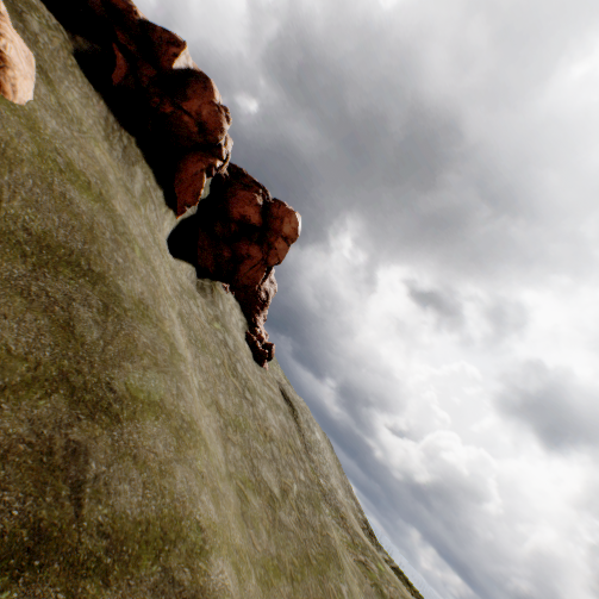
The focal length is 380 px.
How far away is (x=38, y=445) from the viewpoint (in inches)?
295

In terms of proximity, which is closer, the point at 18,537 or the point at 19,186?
the point at 18,537

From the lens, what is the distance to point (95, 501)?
7.77 metres

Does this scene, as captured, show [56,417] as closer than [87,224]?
Yes

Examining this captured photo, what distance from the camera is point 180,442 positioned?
11234mm

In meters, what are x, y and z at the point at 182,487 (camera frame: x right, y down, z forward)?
(-3.11, 5.01, 10.14)

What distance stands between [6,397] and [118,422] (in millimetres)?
2498

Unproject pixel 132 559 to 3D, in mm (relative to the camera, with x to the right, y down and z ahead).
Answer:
(-3482, 5414, 7949)

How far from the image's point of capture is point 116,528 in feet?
26.0

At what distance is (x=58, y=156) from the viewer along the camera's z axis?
37.9ft

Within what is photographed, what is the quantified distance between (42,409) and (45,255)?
3950 millimetres

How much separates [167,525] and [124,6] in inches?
867

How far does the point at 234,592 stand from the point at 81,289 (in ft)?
29.8

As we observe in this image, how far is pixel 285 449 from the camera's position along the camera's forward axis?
913 inches

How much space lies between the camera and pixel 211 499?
11517 millimetres

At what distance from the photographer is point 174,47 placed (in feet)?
64.6

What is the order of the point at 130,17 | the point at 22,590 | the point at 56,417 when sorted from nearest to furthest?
1. the point at 22,590
2. the point at 56,417
3. the point at 130,17

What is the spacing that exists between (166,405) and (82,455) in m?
3.30

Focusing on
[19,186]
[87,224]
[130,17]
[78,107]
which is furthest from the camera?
[130,17]

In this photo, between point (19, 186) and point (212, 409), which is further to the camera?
point (212, 409)

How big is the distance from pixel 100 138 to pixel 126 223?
4018 millimetres

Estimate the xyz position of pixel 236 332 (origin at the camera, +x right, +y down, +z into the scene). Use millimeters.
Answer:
(-4312, 2277, 25955)

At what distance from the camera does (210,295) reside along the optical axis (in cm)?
2412
